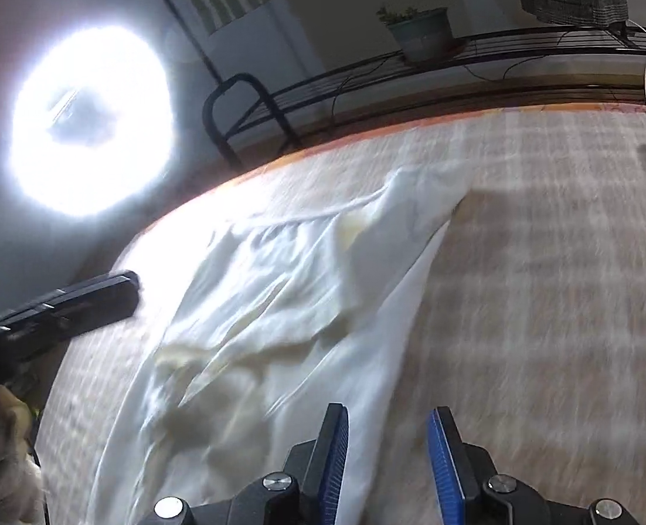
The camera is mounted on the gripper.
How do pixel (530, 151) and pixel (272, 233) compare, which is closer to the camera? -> pixel (530, 151)
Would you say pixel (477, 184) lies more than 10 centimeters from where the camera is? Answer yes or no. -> Yes
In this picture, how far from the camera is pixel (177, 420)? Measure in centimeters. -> 20.3
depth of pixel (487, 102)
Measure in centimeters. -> 91.7
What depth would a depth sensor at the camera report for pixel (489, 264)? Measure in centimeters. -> 16.6
